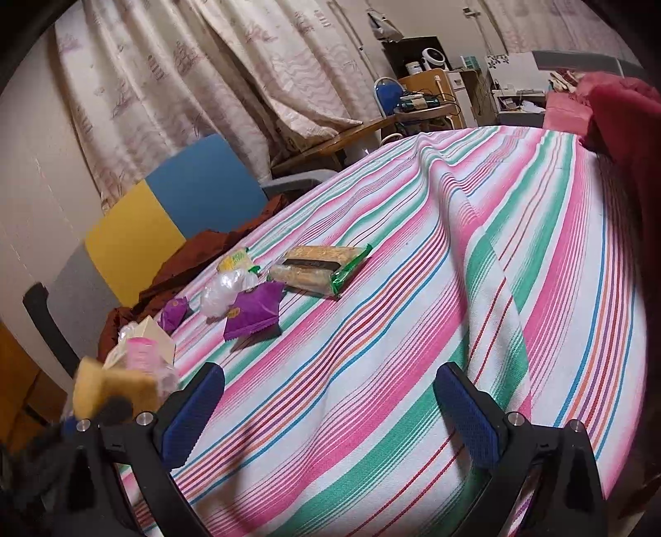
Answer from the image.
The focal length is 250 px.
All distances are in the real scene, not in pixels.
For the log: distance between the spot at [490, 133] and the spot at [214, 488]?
64.3 cm
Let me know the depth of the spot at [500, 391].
8.1 cm
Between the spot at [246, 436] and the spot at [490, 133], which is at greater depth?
the spot at [490, 133]
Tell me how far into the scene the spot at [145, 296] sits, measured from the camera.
50.9 cm
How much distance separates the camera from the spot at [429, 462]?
8.3 cm
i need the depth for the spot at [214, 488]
10.8 cm
